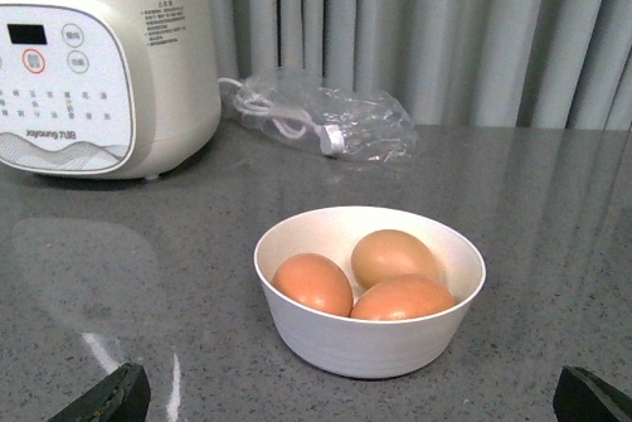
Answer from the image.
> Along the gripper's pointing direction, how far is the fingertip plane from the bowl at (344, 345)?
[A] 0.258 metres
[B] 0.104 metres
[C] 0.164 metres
B
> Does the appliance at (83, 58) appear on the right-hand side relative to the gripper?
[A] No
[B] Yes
A
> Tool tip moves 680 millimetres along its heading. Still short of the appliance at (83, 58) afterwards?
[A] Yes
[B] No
B
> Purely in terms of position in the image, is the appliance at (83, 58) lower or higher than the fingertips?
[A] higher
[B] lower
A
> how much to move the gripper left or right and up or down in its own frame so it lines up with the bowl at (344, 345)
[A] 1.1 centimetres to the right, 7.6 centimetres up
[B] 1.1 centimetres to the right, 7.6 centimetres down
B
